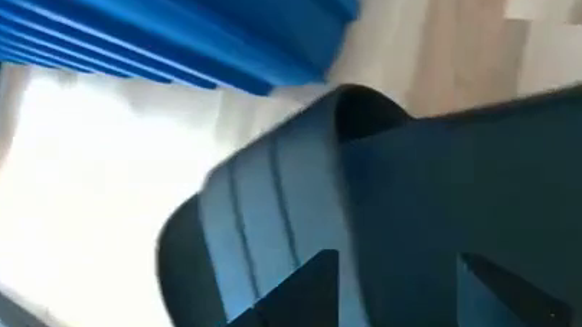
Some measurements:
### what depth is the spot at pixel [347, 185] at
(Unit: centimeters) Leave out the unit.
14.9

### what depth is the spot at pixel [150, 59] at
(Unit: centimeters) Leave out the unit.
20.8

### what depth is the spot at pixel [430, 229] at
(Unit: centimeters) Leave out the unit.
14.4

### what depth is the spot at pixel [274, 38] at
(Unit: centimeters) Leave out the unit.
17.3

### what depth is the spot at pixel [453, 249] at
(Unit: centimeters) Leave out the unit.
14.2

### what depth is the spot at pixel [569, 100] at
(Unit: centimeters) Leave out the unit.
13.4

